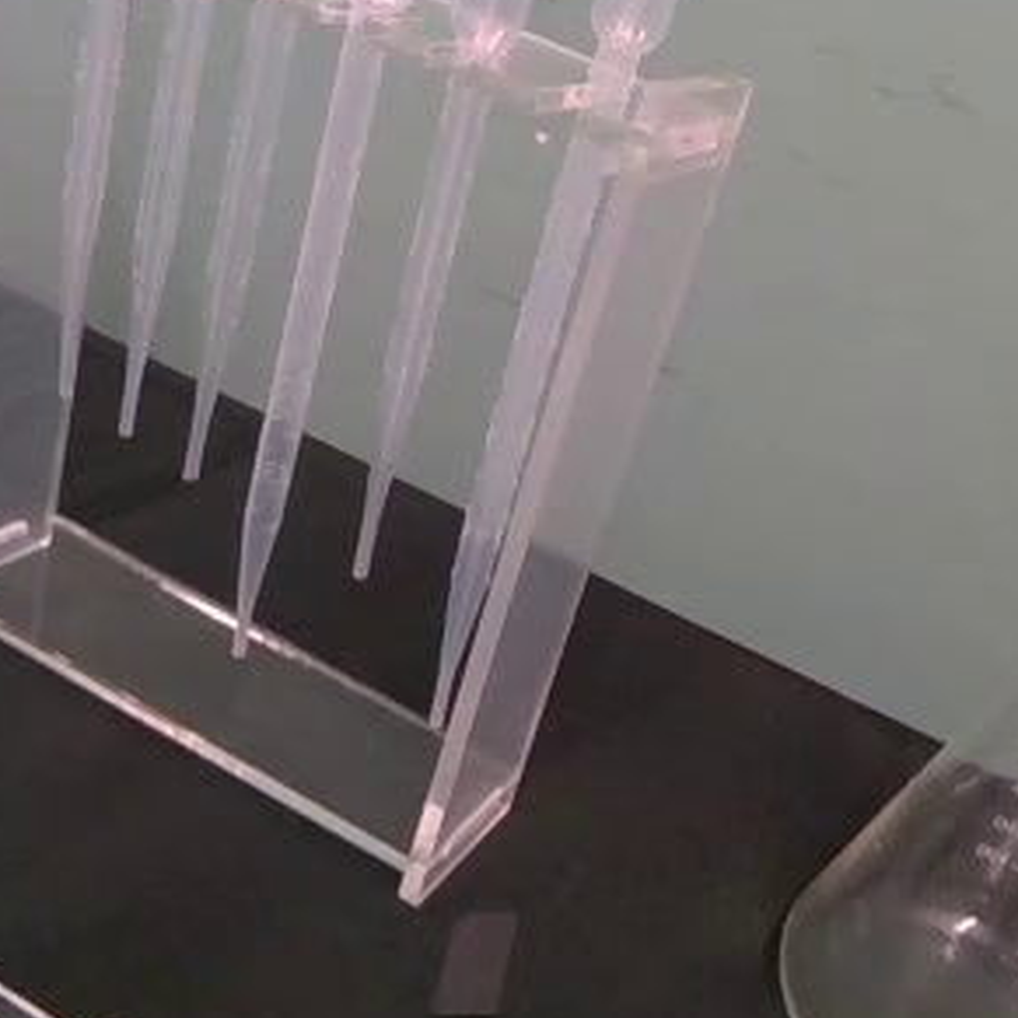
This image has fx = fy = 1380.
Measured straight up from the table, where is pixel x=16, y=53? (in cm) ~14.3 centimetres.
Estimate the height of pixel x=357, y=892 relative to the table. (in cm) ~0.0 centimetres.
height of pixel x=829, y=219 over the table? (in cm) ~7.5 centimetres.
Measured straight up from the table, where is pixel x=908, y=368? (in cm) ~2.2 centimetres.
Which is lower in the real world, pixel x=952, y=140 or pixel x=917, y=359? Pixel x=917, y=359.
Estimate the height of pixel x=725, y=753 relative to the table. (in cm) ~0.0 centimetres.
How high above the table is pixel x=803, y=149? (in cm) ~10.1 centimetres.
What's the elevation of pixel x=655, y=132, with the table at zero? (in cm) ~17.8 centimetres.
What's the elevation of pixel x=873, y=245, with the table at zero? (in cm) ~7.1 centimetres.
